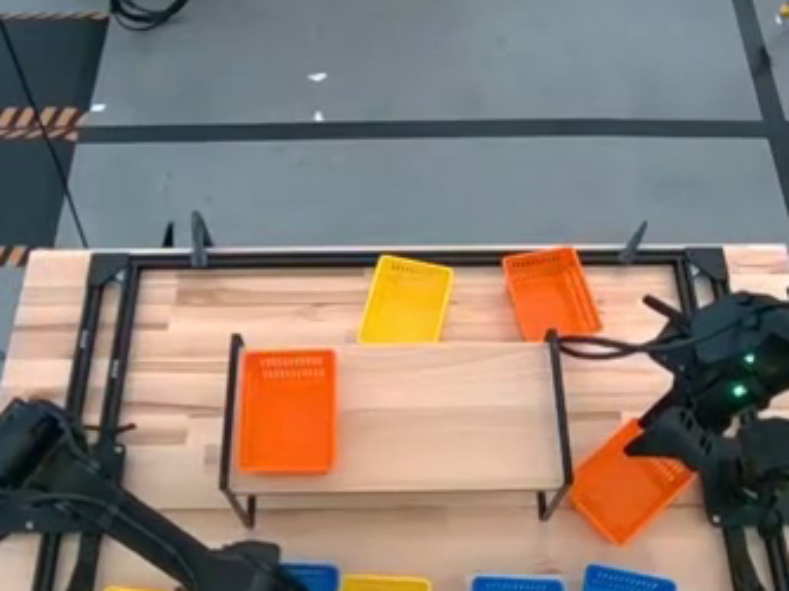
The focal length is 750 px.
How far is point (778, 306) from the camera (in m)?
0.61
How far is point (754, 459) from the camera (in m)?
0.92
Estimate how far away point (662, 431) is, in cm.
68.0
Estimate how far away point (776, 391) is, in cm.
68.5
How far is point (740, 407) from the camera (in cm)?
70.7
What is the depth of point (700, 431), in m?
0.69
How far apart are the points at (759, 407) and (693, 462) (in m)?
0.09
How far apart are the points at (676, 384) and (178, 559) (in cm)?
52.7
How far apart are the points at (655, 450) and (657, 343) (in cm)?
11.1
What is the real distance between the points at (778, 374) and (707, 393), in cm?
6.6
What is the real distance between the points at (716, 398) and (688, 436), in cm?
6.3
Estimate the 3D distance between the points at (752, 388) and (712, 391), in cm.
3.6
